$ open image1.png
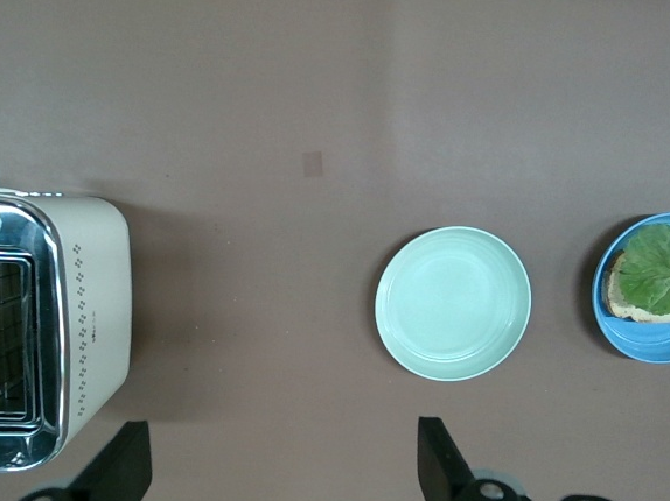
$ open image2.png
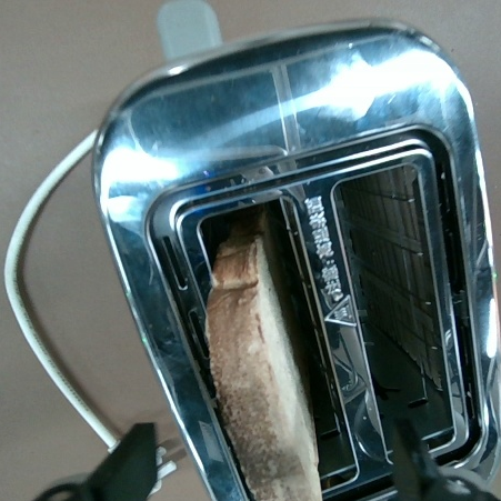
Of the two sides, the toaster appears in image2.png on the right.
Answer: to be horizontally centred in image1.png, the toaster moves right.
